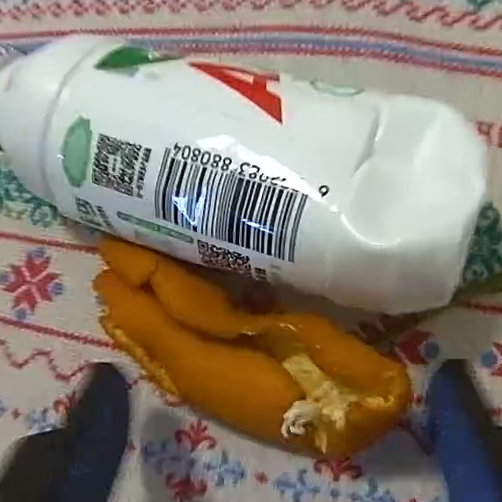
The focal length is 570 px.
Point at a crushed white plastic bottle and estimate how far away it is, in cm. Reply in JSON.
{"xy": [346, 195], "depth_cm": 8.8}
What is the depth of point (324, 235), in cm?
8.8
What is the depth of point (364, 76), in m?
0.136
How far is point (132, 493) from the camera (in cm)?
11.3
